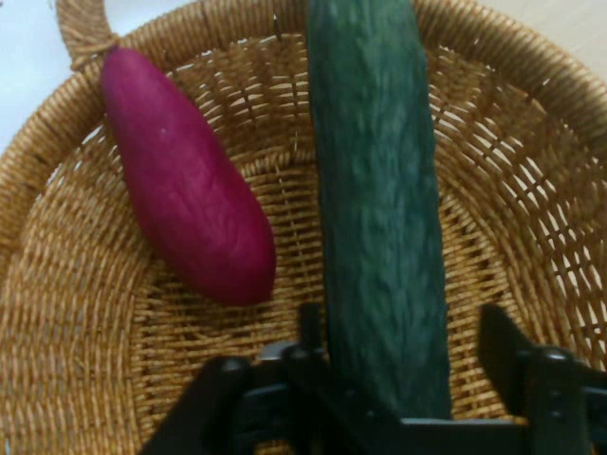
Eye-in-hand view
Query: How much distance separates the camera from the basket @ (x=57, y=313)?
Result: 25.6 cm.
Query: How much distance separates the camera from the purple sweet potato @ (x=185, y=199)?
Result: 22.1 cm.
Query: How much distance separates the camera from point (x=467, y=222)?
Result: 25.5 cm.
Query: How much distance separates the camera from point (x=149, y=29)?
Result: 22.4 cm.
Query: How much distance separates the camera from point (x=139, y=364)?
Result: 26.7 cm.
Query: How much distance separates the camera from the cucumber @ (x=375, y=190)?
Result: 16.8 cm.
